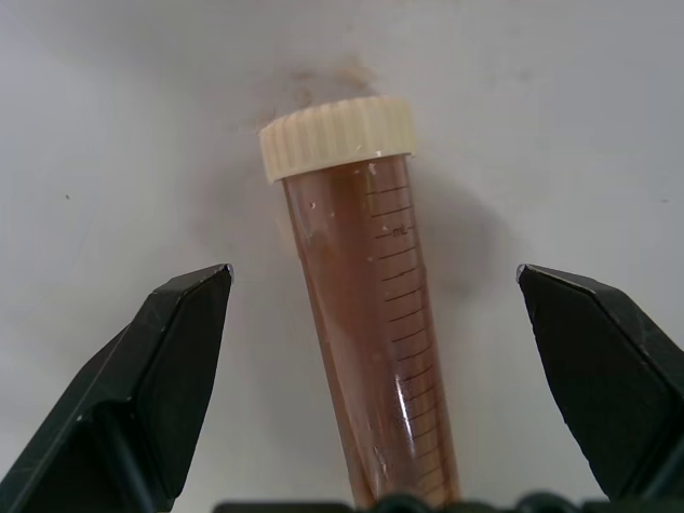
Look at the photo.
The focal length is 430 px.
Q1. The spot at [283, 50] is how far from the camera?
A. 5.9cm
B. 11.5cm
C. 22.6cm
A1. B

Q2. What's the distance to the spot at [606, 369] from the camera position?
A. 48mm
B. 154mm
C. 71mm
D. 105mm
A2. C

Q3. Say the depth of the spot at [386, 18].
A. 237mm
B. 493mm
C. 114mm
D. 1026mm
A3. C

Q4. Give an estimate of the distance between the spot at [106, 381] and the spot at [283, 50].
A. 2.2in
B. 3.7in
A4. B

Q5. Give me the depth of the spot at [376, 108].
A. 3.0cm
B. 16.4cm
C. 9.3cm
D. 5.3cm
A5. C

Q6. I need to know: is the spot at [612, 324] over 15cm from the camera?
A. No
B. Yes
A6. A

